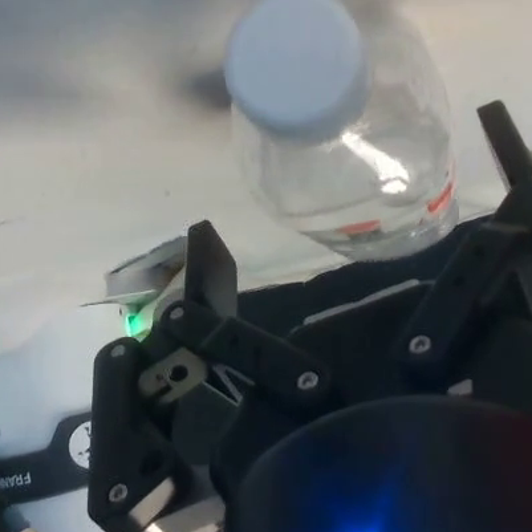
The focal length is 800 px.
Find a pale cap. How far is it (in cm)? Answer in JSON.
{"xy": [297, 60], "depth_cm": 17.7}
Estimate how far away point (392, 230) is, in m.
0.274
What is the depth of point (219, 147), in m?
0.353
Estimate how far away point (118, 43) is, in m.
0.225
